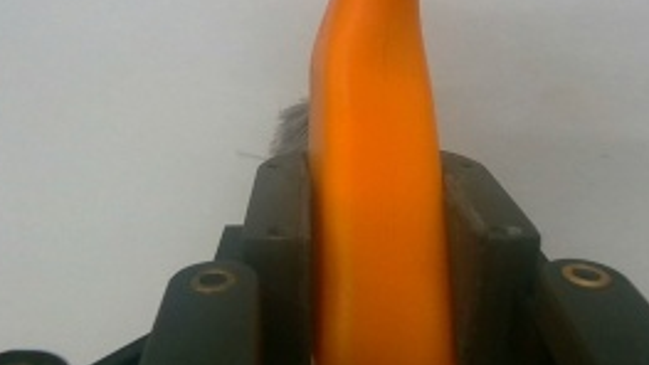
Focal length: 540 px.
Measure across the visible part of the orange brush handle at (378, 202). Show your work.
True size ≈ 2.1 cm
Endpoints: (317, 202), (442, 202)
Size in the image = 442 - 317 = 125 px
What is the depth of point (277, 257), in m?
0.078
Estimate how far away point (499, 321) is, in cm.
8.0
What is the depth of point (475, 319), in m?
0.080
